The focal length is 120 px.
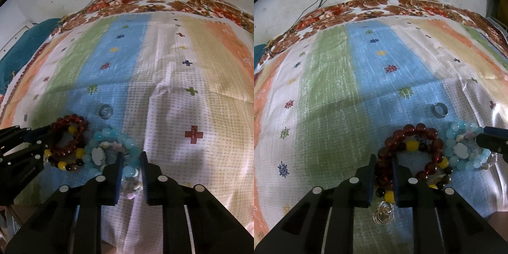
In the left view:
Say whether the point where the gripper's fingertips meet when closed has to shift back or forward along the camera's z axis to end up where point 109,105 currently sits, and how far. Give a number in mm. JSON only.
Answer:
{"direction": "forward", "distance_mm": 28}

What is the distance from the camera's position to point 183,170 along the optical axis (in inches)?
4.09

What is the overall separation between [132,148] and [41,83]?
0.974 feet

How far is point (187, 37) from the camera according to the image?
0.182 m

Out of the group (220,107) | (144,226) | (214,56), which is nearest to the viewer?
(144,226)

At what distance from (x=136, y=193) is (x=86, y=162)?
7.0cm

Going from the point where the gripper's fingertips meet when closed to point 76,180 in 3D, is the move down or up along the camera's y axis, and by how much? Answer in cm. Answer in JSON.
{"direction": "down", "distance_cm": 2.9}

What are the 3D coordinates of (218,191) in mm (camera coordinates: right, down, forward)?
(94, 68, 84)

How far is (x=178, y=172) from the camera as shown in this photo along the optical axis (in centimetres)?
10.5

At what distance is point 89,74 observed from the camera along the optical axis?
198 mm

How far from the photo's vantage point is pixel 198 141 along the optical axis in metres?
0.109

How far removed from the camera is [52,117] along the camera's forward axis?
0.609 ft

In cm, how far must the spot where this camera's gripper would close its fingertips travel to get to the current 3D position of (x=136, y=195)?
3.8

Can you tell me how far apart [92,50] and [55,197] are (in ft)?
0.948

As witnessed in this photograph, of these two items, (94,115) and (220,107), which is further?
(94,115)

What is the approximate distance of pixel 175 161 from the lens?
0.109 meters

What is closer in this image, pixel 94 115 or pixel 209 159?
pixel 209 159

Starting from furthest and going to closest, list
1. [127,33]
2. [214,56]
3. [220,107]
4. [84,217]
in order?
[127,33] → [214,56] → [220,107] → [84,217]

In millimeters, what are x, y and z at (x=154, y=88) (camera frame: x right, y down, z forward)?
(35, -49, 145)

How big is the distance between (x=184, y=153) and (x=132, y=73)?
0.132 m

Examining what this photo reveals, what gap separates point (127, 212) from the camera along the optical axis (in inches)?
4.01

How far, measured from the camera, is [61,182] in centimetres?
13.5

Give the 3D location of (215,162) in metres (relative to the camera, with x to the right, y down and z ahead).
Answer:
(0.092, 0.037, 0.096)

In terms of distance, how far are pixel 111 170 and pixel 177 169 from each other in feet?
0.211

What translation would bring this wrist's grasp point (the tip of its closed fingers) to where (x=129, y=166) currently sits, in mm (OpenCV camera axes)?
(-6, 2, -15)

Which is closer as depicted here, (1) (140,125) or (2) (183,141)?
(2) (183,141)

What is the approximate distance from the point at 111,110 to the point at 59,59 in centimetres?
27.5
